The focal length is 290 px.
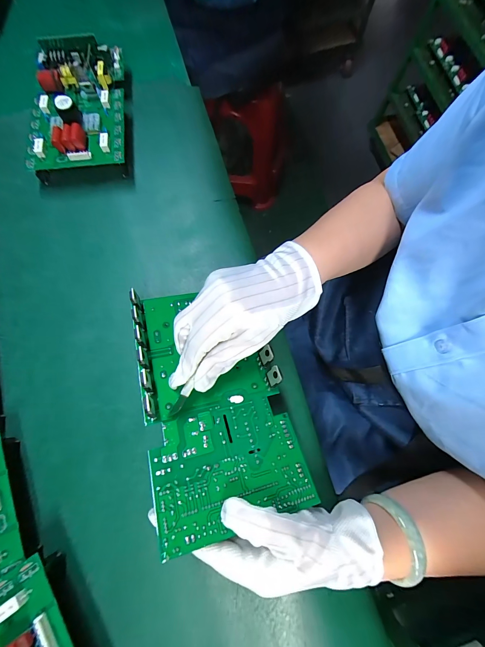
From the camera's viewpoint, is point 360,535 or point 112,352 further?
point 112,352

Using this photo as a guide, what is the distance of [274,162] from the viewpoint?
4.838ft

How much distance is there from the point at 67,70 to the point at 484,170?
509mm

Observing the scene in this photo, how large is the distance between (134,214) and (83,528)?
0.360 m

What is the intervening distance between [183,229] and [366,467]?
0.407 metres

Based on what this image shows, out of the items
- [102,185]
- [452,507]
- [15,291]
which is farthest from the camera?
[102,185]

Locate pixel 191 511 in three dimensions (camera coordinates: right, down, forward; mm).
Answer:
(-38, 141, 216)

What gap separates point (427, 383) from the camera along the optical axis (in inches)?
10.81

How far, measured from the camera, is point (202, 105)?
16.94 inches

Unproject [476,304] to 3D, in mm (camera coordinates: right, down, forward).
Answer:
(186, -15, 228)

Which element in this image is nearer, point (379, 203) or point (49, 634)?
point (49, 634)

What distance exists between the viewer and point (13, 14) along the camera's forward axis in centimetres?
49.5

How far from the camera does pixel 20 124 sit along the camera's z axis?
1.376 feet

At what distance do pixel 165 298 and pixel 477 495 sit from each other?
0.376m

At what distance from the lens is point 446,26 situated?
89.8 centimetres

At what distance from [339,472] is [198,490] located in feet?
0.878

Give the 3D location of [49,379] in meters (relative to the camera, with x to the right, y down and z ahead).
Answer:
(-0.215, 0.062, 0.319)

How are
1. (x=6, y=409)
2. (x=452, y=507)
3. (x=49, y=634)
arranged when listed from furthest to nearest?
(x=6, y=409), (x=452, y=507), (x=49, y=634)

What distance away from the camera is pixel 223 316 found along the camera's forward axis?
8.80 inches

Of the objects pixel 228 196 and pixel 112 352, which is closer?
pixel 112 352

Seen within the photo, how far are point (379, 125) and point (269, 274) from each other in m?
1.337

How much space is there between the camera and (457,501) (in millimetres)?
281

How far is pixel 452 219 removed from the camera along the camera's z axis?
23.3cm
